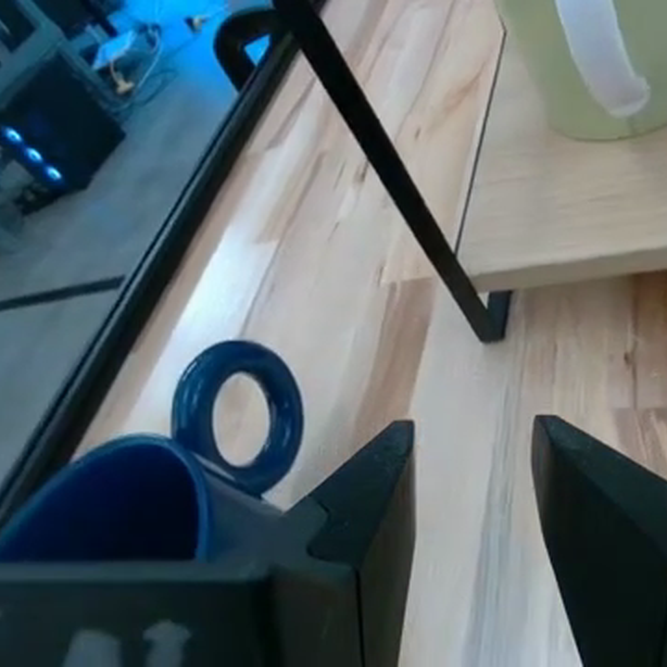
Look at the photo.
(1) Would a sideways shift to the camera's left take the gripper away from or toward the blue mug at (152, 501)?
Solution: Toward
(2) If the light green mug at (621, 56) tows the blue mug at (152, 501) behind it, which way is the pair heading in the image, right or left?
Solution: Right
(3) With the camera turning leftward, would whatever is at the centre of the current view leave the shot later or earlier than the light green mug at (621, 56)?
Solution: Later
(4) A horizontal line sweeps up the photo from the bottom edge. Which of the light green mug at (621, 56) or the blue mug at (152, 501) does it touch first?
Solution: The blue mug
